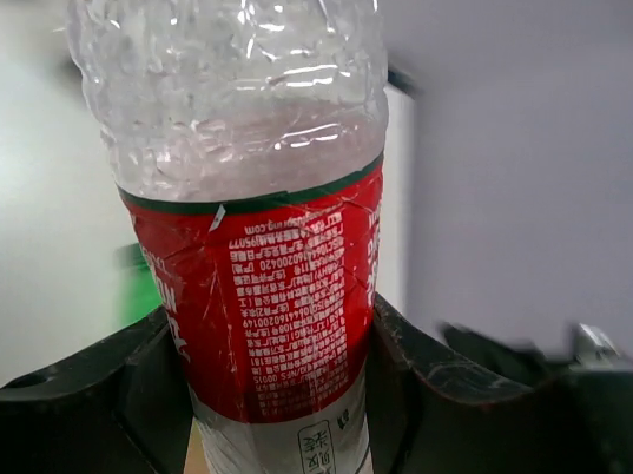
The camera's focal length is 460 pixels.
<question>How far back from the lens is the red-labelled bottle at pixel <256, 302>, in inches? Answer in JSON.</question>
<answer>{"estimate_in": 3.3}</answer>
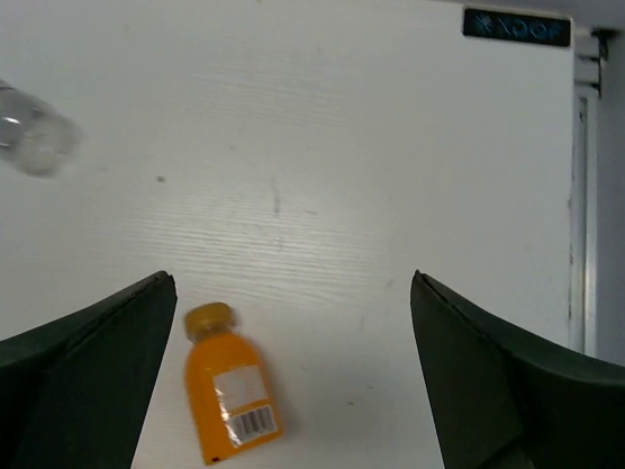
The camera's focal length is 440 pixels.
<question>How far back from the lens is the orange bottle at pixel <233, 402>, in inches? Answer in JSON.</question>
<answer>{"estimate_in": 13.0}</answer>
